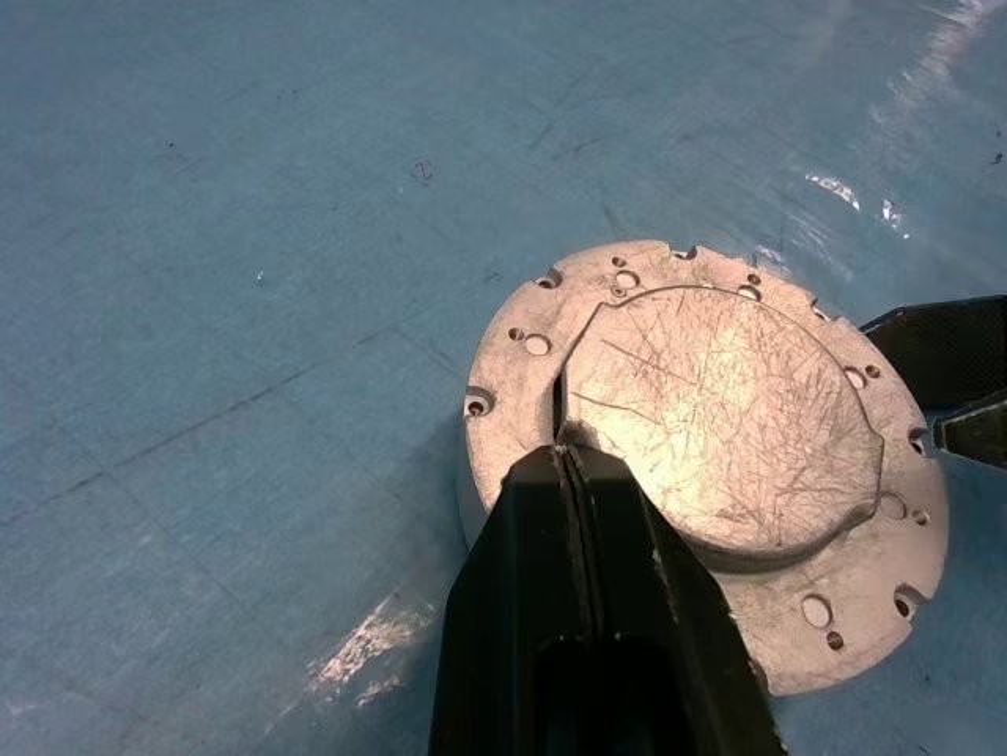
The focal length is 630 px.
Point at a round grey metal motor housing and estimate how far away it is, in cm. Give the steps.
Pixel: (757, 416)
Opposite edges: (482, 339), (941, 567)
Apparent size = √((941 − 482)² + (567 − 339)²) = 513 px
True size ≈ 8.9 cm
Depth = focal length × true size ÷ apparent size = 630 × 8.9 ÷ 513 = 10.9 cm
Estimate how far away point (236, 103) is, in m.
0.20
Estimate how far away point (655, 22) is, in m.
0.27
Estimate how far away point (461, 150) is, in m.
0.20
